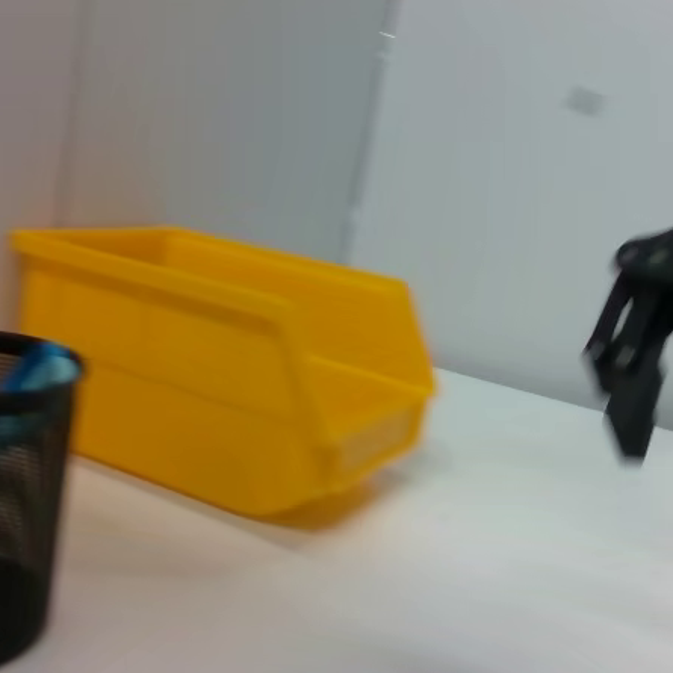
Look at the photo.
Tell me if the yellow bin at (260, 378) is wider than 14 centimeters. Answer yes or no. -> yes
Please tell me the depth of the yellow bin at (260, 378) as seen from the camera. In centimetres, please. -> approx. 45.0 centimeters
